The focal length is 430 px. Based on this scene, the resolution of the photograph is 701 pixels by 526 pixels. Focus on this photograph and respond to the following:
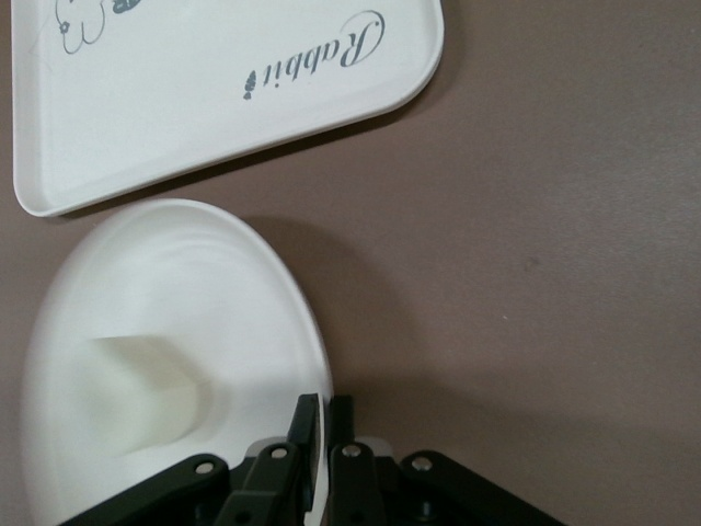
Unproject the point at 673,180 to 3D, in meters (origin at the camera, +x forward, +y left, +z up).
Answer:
(0.164, -0.125, 0.033)

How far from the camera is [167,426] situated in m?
0.181

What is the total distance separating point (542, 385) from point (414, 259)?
2.98 inches

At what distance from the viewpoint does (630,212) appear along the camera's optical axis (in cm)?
16.8

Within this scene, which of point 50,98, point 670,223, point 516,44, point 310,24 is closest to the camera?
point 670,223

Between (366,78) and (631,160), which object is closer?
(631,160)

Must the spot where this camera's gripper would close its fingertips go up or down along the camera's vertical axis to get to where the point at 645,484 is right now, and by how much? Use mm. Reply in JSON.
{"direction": "down", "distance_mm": 22}

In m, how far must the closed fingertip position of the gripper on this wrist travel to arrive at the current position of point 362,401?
0.038

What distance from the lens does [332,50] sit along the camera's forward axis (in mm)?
219

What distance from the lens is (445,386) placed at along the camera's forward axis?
18.6 cm

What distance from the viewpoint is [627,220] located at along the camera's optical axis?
16.8 centimetres

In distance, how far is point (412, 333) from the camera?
0.637 ft

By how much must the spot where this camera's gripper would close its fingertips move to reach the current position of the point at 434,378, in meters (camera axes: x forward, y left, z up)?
(0.024, -0.047, 0.009)

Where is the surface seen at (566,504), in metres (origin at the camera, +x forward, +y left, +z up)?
(0.165, -0.084, -0.094)

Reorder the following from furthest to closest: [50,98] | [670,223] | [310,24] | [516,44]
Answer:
[50,98] > [310,24] > [516,44] > [670,223]

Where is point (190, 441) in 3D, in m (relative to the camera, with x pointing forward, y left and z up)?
(0.192, 0.075, -0.080)

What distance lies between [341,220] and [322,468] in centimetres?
11.3

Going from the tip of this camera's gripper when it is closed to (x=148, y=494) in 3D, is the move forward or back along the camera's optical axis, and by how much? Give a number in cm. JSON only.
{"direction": "back", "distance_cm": 6.5}

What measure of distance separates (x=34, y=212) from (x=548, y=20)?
324mm

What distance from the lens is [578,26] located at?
18.2cm

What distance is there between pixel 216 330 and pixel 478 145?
0.144 m

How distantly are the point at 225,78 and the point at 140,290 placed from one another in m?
0.131

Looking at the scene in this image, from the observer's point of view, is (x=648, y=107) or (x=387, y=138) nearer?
(x=648, y=107)

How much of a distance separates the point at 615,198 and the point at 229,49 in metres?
0.216

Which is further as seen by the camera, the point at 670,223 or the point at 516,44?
the point at 516,44

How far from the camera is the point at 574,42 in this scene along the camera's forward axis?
182mm

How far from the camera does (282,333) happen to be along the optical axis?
0.178 metres
